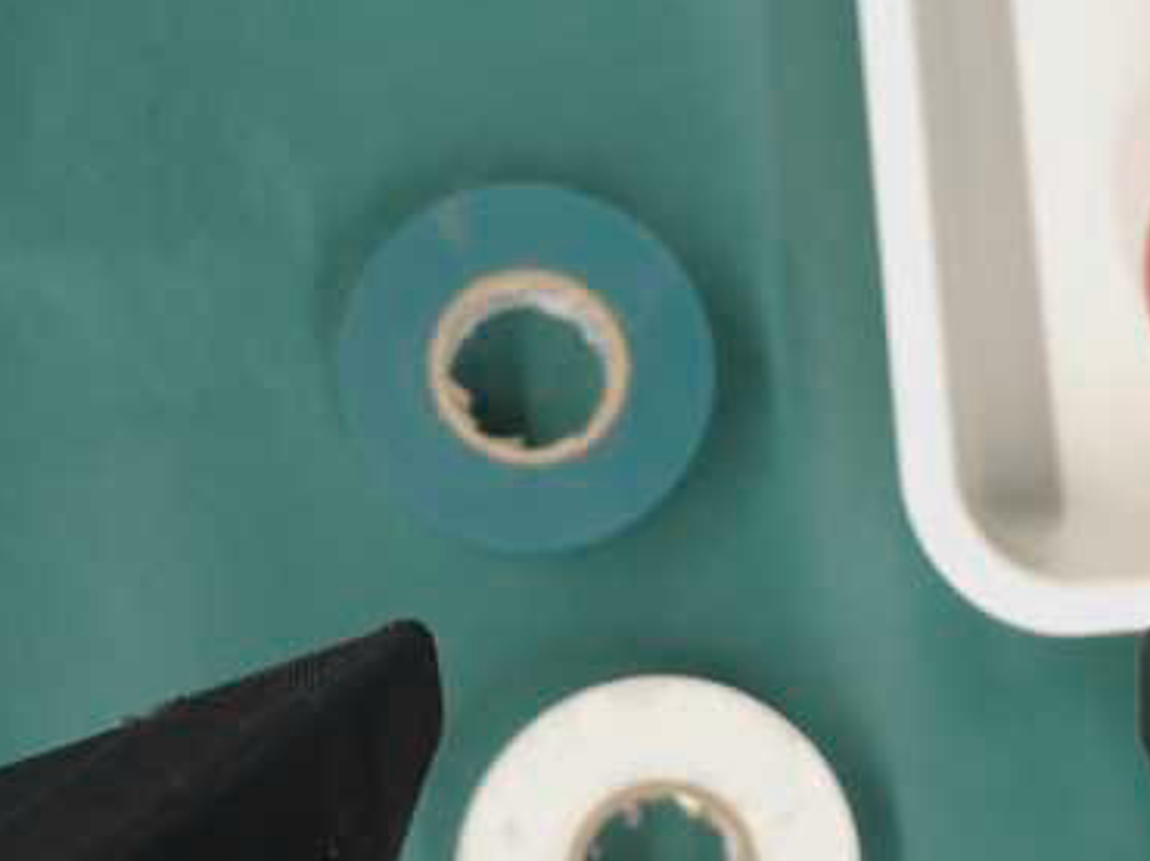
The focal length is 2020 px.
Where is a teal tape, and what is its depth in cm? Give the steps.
Pixel: (520, 237)
Opposite edges: (426, 213), (632, 521)
Span in pixels = √((632 - 426)² + (521 - 213)²) = 371 px
Physical span ≈ 6.9 cm
Distance from the camera = focal length × physical span / span in pixels = 2020 × 6.9 / 371 = 37.6 cm
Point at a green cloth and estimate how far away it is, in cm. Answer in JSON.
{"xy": [156, 76], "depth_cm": 38.5}
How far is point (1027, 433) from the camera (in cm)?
40.9
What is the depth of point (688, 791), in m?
0.377
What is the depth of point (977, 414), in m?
0.405
